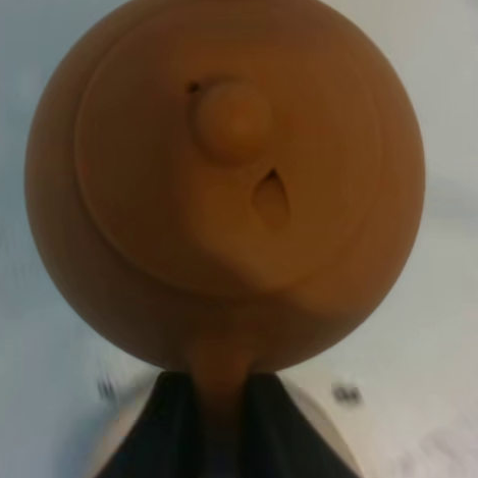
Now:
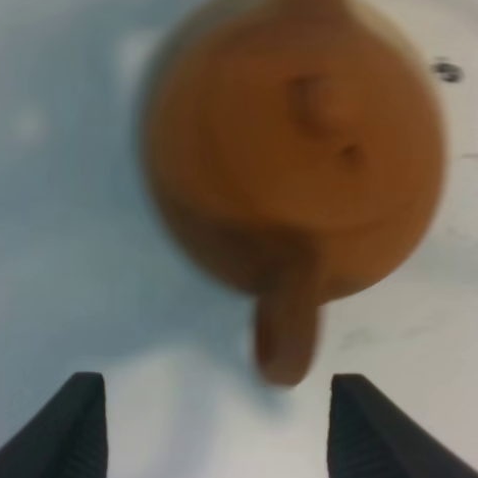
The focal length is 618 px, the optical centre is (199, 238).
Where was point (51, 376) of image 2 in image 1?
out of view
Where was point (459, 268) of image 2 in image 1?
out of view
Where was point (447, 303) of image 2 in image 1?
out of view
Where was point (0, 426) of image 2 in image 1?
out of view
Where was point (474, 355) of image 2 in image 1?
out of view
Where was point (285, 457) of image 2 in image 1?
out of view
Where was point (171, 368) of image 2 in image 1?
out of view
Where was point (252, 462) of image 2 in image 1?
out of view
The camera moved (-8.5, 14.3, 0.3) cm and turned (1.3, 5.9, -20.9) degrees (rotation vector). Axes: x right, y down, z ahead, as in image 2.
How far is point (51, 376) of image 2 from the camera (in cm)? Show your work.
Same point in image 1: out of view, so can't triangulate
Depth by eye ~ 22.3 cm
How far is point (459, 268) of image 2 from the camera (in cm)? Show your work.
Same point in image 1: out of view, so can't triangulate
Depth by eye ~ 22.9 cm
